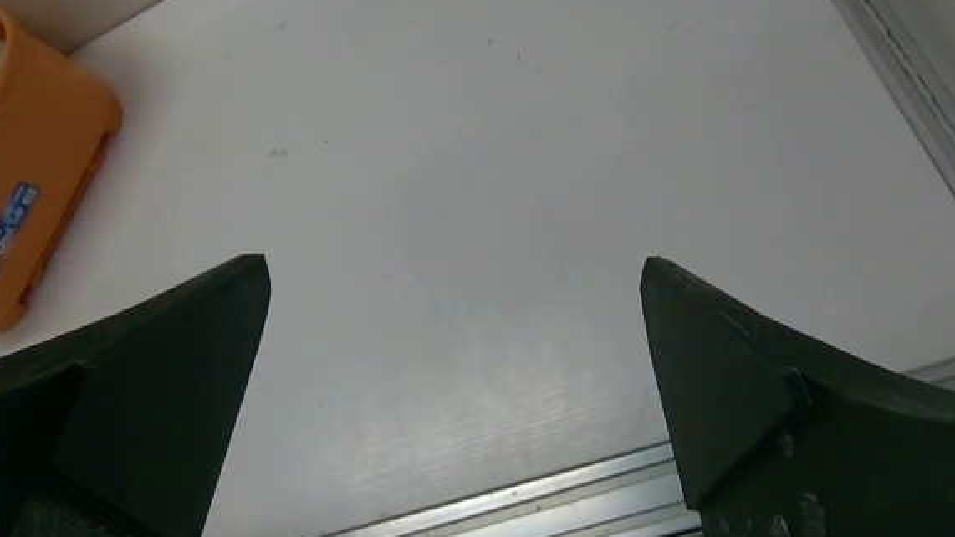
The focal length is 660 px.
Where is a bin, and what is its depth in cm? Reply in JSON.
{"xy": [2, 194], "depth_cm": 70.8}
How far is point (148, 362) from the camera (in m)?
0.097
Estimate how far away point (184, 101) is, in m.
0.797
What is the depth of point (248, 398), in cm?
63.2
